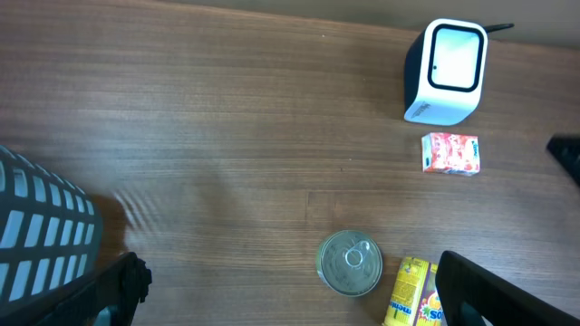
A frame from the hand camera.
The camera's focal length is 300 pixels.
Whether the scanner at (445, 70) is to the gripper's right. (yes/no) Yes.
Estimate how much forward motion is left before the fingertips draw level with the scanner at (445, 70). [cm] 32.9cm or so.
